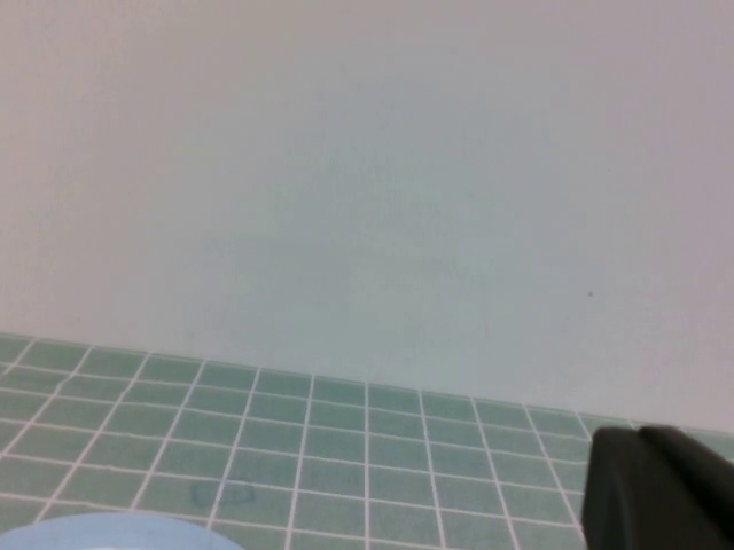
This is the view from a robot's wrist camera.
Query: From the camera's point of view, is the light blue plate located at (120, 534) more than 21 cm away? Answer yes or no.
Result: Yes
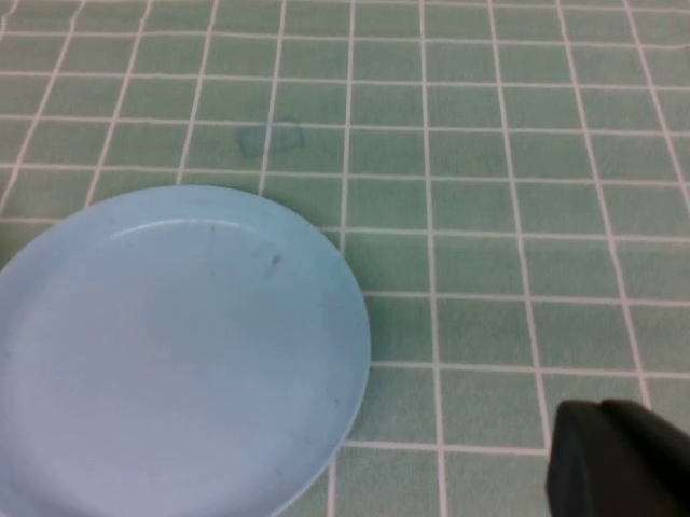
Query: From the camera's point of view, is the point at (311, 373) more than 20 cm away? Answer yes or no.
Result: Yes
